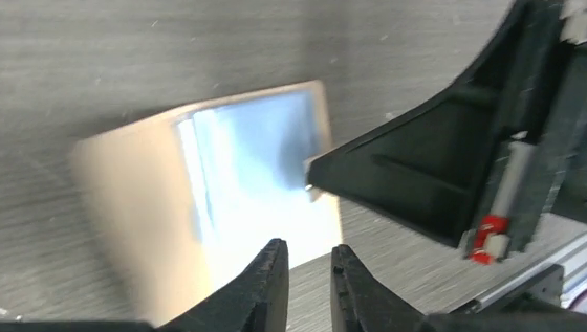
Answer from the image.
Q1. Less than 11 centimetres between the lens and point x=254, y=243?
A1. nope

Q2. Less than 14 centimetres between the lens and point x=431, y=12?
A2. nope

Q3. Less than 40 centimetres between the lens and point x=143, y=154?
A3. yep

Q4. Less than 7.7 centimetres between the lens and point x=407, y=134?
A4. nope

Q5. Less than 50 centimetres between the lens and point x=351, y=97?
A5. yep

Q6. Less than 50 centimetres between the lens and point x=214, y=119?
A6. yep

